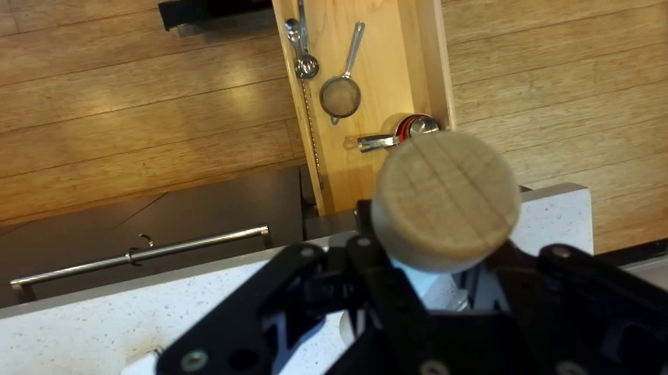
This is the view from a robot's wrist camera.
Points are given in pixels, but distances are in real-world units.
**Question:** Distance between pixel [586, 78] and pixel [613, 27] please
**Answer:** About 0.7 ft.

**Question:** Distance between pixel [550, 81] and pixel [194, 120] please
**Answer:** About 4.2 ft.

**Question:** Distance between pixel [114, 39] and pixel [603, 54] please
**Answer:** About 5.5 ft.

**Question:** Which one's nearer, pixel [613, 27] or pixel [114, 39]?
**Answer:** Pixel [114, 39].

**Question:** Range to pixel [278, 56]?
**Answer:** About 4.1 ft.

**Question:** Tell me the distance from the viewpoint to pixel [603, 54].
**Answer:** About 4.7 ft.

